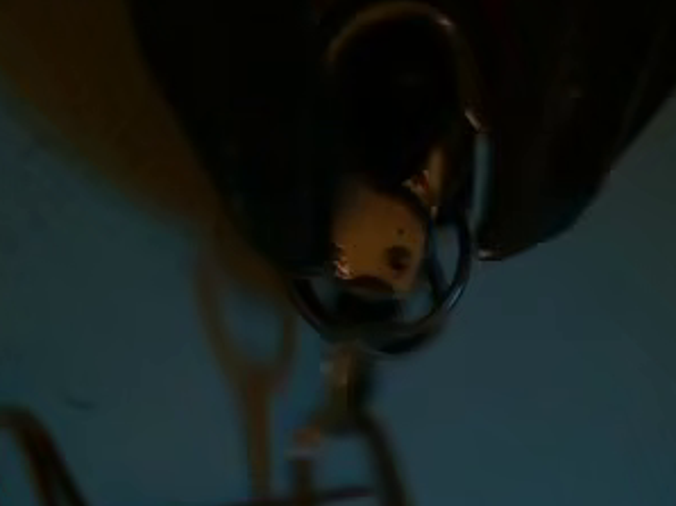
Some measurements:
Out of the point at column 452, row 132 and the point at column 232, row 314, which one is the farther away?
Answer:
The point at column 232, row 314.
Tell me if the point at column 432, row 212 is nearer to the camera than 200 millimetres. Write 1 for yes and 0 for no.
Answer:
1
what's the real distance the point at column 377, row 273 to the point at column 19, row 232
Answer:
39 millimetres.
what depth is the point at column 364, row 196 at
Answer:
95 millimetres.
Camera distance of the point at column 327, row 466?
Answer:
124 millimetres.
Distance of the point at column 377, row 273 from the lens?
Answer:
100 millimetres.
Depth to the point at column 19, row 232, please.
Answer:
98 millimetres.
